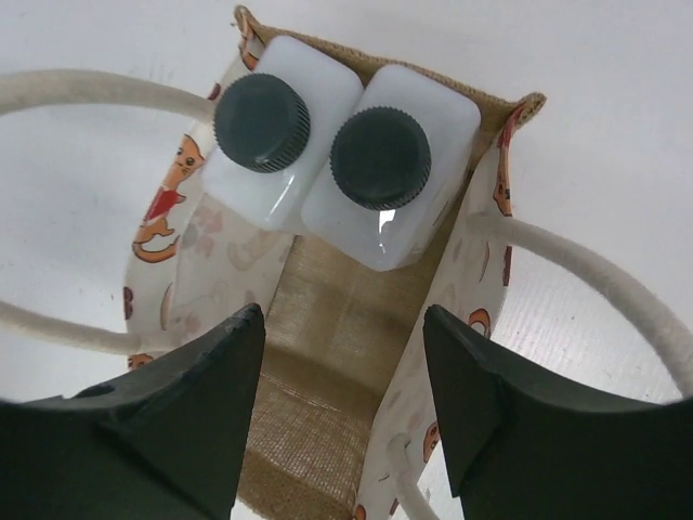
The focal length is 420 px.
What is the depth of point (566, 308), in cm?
29.6
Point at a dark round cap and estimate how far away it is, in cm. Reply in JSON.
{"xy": [261, 116], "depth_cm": 15.5}
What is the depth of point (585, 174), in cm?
29.2
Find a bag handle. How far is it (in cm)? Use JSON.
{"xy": [25, 91], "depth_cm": 12.2}
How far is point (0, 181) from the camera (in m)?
0.408
